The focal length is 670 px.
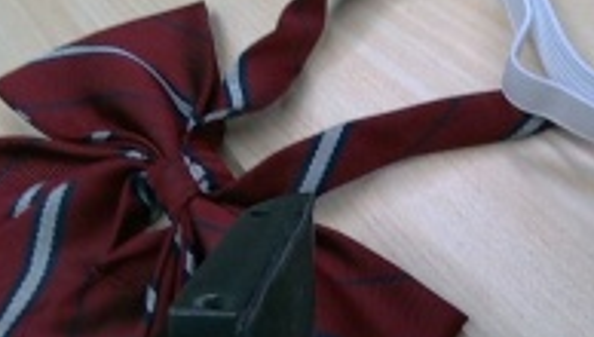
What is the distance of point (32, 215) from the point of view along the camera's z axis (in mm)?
165

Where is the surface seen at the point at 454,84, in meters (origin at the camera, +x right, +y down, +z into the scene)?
(0.041, -0.022, 0.169)

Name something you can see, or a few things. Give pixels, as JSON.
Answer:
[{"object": "dark red striped bow tie", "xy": [75, 228]}]

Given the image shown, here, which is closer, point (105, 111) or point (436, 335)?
point (436, 335)

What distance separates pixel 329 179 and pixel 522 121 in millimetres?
48

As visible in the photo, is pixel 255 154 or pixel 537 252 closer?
pixel 537 252

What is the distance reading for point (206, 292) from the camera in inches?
2.90

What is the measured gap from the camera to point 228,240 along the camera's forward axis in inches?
3.41

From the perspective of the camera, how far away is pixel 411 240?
147 millimetres

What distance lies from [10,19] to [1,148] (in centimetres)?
5.7

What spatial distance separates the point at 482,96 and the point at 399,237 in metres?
0.038

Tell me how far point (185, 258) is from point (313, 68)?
0.062 m

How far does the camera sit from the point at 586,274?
0.133 meters

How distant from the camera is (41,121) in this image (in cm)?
17.7

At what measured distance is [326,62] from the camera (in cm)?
18.2

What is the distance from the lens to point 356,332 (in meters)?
0.130

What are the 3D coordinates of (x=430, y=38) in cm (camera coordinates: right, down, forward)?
(3.7, -3.5, 17.9)

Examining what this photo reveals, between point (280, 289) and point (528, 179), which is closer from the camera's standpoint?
point (280, 289)
